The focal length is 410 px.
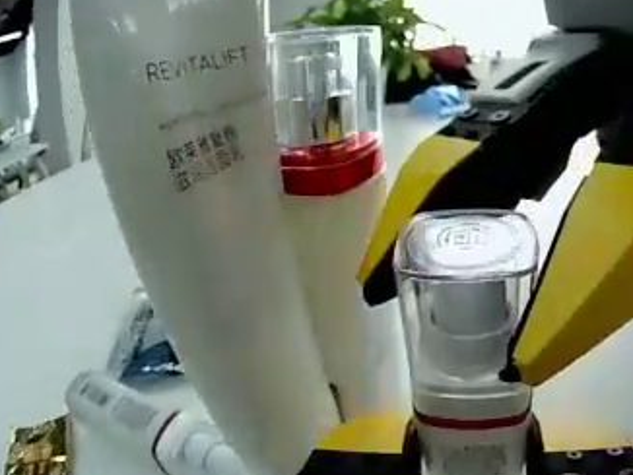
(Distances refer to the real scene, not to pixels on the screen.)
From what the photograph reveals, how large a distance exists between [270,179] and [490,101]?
0.225 feet

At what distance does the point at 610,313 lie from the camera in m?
0.06

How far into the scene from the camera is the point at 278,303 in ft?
0.35

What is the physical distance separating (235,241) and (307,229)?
0.112ft

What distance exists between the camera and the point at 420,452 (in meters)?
0.09

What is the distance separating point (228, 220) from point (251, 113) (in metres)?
0.03

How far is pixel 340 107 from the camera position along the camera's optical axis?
119 mm

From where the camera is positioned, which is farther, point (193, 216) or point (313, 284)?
point (313, 284)

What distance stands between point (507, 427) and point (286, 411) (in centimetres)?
6.0

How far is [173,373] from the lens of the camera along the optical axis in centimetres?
22.8

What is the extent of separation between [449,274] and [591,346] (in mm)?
29

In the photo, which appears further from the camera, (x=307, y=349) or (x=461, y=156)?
(x=307, y=349)

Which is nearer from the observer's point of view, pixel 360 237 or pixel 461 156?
pixel 461 156

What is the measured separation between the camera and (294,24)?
952 millimetres

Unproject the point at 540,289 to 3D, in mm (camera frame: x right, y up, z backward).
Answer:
(36, -9, -60)

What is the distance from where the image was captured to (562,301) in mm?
57

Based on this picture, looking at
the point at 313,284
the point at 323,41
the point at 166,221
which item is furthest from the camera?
the point at 313,284

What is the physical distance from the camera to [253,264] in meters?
0.10

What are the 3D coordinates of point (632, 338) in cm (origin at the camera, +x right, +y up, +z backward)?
(17.9, -6.2, -18.2)

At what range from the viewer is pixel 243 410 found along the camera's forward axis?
0.10 m

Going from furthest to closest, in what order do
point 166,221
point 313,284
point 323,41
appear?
point 313,284 > point 323,41 > point 166,221

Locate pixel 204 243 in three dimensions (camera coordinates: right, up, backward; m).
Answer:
(-0.024, -0.001, -0.085)

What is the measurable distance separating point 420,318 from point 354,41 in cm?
8.3
